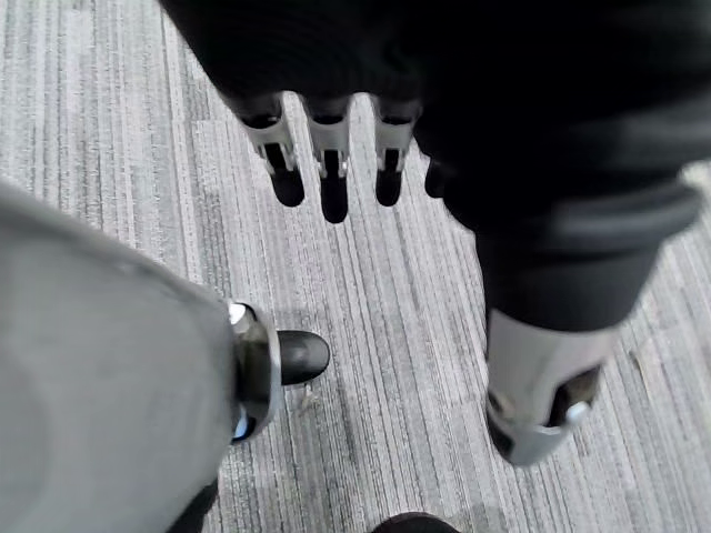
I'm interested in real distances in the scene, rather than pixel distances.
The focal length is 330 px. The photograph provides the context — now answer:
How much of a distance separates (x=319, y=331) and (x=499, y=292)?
0.396m

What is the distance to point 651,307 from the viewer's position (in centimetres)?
61.2

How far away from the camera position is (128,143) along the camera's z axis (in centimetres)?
44.8

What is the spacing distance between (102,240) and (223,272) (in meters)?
0.357

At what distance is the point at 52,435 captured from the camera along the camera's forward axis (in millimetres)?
67

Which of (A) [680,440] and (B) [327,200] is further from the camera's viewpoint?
(A) [680,440]

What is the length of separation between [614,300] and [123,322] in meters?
0.110

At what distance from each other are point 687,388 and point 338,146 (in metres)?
0.777

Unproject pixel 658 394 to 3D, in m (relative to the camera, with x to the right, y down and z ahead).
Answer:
(0.497, 0.200, 0.564)

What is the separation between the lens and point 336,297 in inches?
18.21

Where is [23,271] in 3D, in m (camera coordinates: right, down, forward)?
(-0.072, -0.001, 0.070)

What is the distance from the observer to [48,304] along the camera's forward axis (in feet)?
0.237

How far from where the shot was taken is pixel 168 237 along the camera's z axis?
429mm

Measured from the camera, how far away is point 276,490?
15.36 inches

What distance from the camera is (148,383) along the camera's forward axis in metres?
0.091

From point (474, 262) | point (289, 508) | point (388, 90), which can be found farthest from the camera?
point (474, 262)

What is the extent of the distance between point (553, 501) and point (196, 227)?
617 millimetres

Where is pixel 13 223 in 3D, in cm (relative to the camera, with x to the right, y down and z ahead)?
(-7.5, -1.1, 7.0)

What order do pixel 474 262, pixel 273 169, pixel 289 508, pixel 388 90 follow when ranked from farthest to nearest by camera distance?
1. pixel 474 262
2. pixel 289 508
3. pixel 273 169
4. pixel 388 90

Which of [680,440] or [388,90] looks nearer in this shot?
[388,90]

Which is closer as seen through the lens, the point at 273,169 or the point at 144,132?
the point at 273,169

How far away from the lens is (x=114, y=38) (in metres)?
0.479

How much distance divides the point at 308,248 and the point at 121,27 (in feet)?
1.406
